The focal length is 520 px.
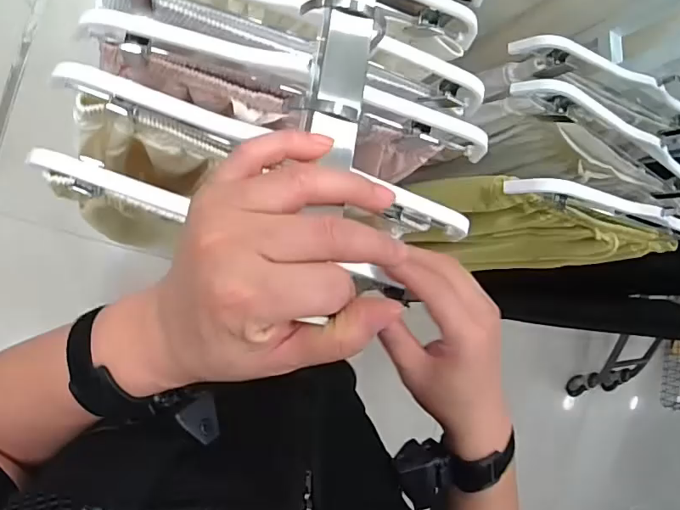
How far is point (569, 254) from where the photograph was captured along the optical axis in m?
0.666

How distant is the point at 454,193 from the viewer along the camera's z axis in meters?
0.569

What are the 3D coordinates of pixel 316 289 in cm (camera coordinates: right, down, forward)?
(-1.0, 1.5, 22.3)

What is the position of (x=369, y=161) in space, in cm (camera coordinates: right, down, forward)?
(2.9, -8.8, 50.0)

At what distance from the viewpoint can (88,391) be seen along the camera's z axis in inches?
10.66

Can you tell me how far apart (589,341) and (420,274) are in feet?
6.334

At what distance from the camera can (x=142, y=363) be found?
0.864 ft

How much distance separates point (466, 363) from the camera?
0.358 m

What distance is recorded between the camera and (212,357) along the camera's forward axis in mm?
229

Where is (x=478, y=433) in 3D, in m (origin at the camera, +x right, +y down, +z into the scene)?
(0.112, 0.138, 0.379)

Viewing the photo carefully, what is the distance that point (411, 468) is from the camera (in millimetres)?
386

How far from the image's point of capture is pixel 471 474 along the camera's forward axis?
0.392m

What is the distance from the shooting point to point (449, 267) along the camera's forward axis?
0.375 m
